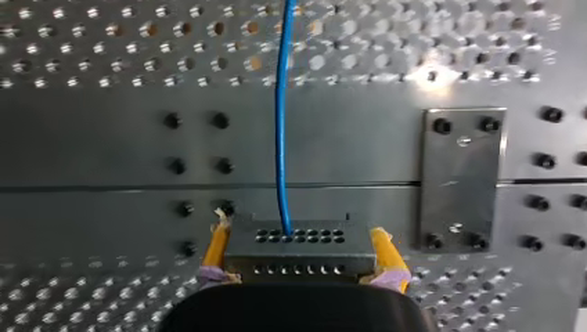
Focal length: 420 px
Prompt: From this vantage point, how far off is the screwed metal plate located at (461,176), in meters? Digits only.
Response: 0.274

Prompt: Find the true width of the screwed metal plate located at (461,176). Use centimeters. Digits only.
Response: 5.0

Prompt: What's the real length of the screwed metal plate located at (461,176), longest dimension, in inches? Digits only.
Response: 3.9

